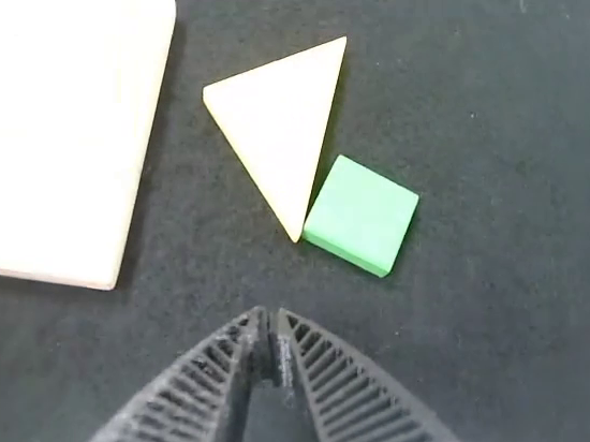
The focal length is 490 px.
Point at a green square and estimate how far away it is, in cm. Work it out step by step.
Position in the image: (360, 215)
Opposite edges: (317, 194), (403, 237)
Size in pixels = √((403 − 317)² + (237 − 194)²) = 96 px
Physical size ≈ 3.6 cm
Distance = focal length × physical size / size in pixels = 490 × 3.6 / 96 = 18.4 cm
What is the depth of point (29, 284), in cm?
15.5
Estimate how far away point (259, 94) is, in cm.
19.3
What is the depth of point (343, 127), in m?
0.201
